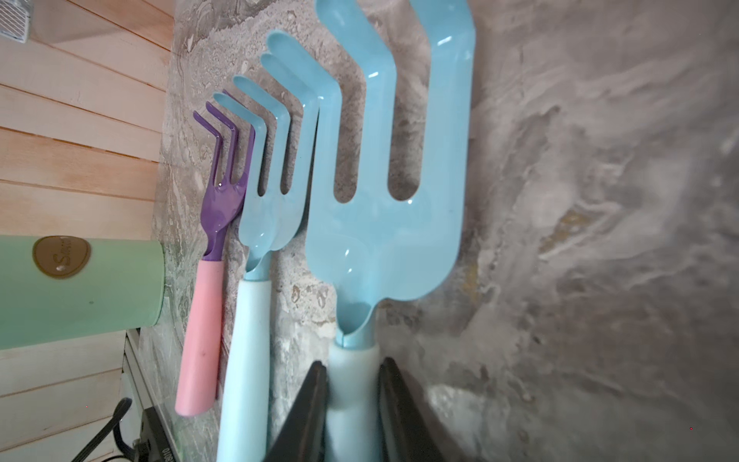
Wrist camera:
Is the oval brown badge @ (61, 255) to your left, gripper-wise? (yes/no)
Yes.
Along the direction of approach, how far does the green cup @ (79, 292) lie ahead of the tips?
14.4 cm.
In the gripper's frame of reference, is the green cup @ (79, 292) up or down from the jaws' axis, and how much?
8.5 cm down.
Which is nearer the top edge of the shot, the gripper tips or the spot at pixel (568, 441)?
The gripper tips.
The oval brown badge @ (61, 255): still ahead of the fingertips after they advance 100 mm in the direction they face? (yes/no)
Yes.
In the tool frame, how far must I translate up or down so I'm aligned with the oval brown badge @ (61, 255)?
5.4 cm down.
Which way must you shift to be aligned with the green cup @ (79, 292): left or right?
Left.
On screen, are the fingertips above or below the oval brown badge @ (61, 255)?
Below.
